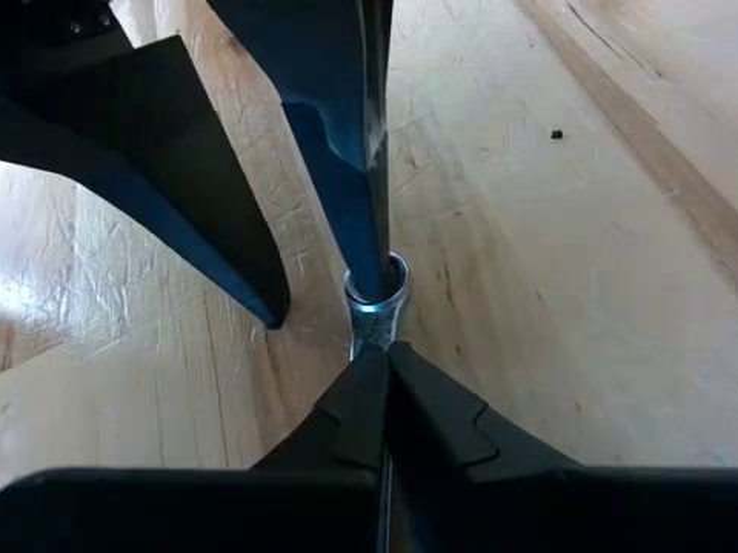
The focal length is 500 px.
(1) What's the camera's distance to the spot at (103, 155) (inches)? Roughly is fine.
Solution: 4 in
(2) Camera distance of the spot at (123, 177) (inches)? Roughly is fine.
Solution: 4 in
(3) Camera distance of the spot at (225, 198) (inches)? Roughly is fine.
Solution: 4 in
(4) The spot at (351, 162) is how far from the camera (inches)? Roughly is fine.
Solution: 4 in
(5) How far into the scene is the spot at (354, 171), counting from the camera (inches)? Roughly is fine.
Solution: 4 in
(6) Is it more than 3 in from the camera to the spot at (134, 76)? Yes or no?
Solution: Yes
